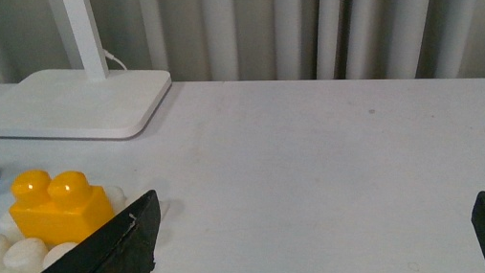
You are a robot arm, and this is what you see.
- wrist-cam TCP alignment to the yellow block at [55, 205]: left 16.5 centimetres, down 11.8 centimetres
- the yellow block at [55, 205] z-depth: 26.5 centimetres
